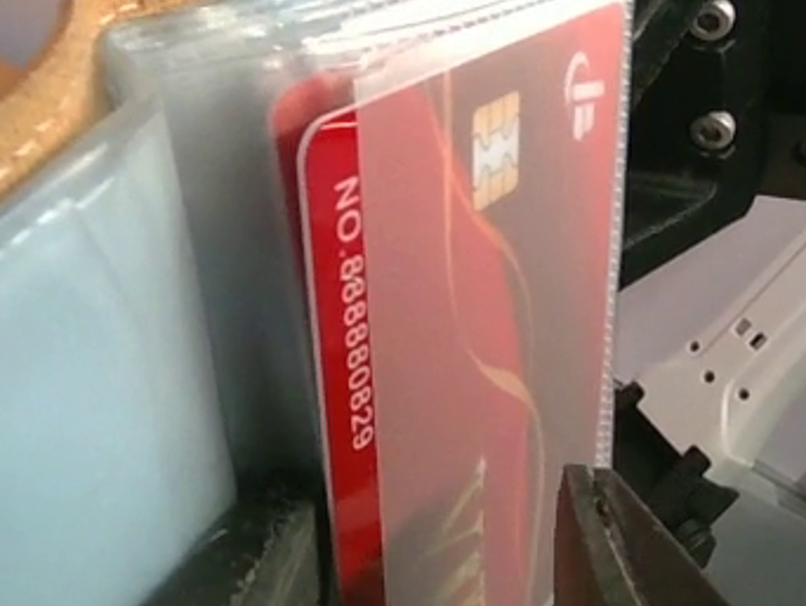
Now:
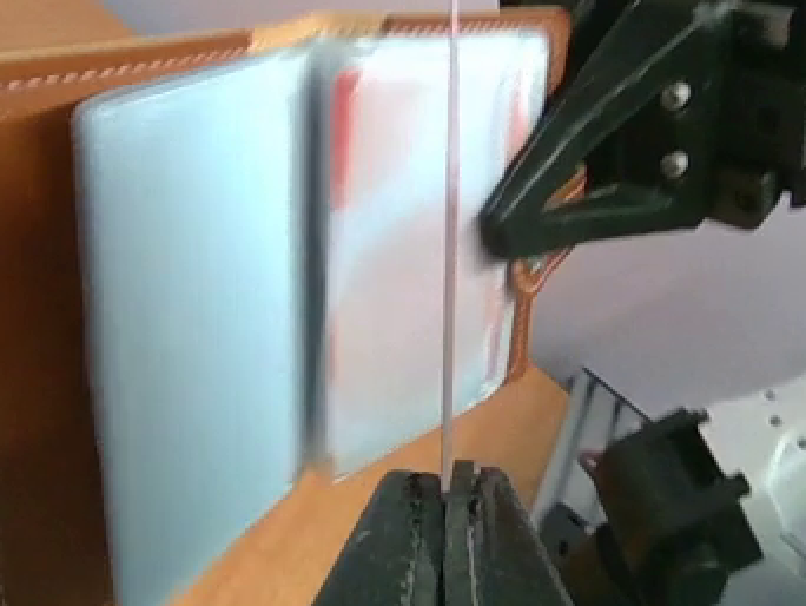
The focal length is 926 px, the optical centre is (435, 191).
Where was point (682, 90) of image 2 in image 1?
moved
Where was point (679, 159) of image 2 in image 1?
moved
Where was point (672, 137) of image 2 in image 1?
moved
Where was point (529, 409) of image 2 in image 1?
hidden
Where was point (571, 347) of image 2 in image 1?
hidden
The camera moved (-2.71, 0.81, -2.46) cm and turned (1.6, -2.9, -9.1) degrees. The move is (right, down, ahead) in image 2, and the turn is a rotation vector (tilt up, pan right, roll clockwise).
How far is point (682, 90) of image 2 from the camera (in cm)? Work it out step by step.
In image 1: it moved, so can't triangulate
Estimated depth ≈ 24.2 cm
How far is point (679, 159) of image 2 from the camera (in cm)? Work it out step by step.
In image 1: it moved, so can't triangulate
Estimated depth ≈ 25.1 cm
